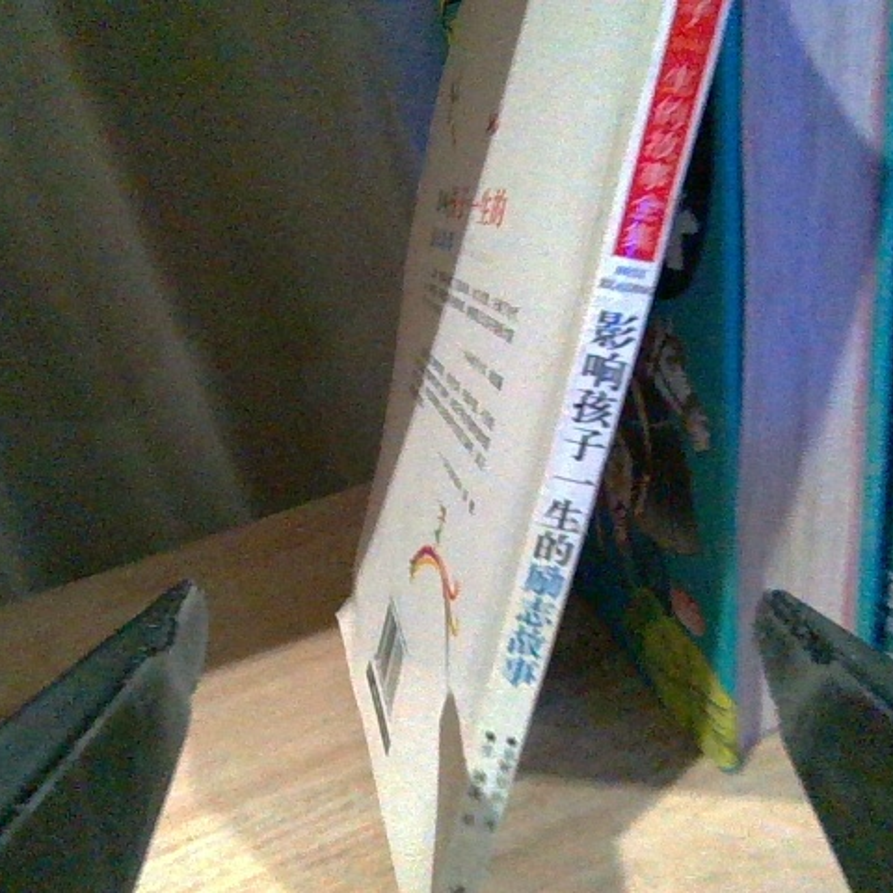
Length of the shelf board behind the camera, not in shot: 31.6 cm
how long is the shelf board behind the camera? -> 31.6 cm
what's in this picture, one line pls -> A wrist-camera view of a leaning pale book with Chinese lettering on its spine, next to teal-edged books on a wooden surface, between two dark gripper fingers.
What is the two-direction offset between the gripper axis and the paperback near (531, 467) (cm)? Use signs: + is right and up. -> [1.0, 0.9]
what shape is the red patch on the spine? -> It's a long, narrow rectangle running along the spine.
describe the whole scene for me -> A pale book with Chinese text and a red block on its spine stands tilted on a light wood-grain surface, with its bottom corner bent. Teal-edged books stand to its right, and a dark, draped-looking backdrop fills the left. Two dark gripper fingers poke in from the lower left and lower right.
